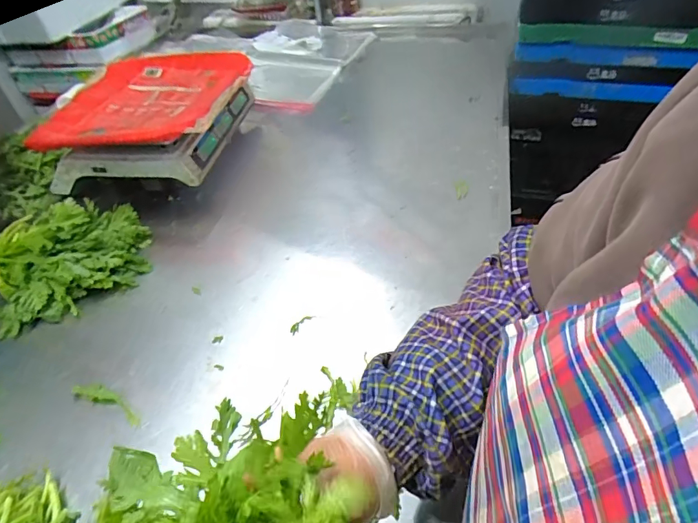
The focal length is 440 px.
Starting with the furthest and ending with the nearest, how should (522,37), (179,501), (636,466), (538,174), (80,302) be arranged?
(538,174), (522,37), (80,302), (179,501), (636,466)

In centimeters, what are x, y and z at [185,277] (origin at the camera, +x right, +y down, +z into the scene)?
(-24.4, 2.4, 64.8)

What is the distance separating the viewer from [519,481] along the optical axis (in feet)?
0.63

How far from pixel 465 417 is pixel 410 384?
4.3 centimetres

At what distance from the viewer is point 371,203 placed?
2.360 ft

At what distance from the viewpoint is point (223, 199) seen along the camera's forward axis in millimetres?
790

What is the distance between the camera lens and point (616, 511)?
0.485ft

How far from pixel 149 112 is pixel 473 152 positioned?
611 millimetres

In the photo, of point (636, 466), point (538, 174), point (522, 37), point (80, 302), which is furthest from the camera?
point (538, 174)

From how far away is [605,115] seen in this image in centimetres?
108.2

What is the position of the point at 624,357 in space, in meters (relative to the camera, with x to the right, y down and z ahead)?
(0.102, 0.036, 0.161)

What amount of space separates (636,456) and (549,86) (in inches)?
43.07

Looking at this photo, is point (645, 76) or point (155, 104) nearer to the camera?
point (155, 104)

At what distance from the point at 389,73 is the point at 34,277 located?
1001 millimetres

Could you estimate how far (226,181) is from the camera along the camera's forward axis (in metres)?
0.79

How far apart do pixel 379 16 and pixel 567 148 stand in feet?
2.24

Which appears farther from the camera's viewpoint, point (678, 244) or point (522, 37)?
point (522, 37)

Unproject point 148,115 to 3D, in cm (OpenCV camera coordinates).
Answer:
(-37.2, -27.0, 80.7)

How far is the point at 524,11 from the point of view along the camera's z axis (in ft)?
2.92

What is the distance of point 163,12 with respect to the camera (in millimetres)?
1448

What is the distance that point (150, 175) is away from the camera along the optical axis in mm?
747

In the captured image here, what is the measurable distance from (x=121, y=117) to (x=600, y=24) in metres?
0.98

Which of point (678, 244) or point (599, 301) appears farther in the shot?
point (599, 301)
